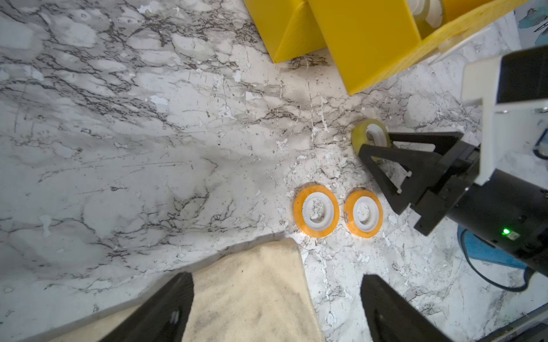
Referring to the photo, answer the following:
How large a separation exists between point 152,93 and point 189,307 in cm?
17.5

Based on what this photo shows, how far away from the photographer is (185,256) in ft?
0.571

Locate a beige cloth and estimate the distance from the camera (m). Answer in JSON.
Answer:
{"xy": [252, 284], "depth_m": 0.182}

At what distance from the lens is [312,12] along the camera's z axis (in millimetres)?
170

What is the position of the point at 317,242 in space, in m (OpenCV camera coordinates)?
(0.046, 0.072, 0.218)

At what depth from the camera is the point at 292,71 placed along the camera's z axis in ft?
0.773

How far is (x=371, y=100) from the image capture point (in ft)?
0.893

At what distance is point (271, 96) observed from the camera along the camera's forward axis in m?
0.222

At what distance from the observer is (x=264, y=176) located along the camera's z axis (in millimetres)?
207

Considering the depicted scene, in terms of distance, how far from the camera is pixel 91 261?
0.153 meters

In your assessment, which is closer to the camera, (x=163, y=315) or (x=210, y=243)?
(x=163, y=315)

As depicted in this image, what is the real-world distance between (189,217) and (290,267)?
0.107 metres

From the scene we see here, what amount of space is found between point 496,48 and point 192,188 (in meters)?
0.642

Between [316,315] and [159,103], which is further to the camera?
[316,315]

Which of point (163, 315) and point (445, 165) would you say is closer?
point (163, 315)

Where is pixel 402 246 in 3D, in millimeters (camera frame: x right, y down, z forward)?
(168, 91, 257)

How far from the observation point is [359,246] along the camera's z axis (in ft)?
0.771

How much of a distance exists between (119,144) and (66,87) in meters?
0.059
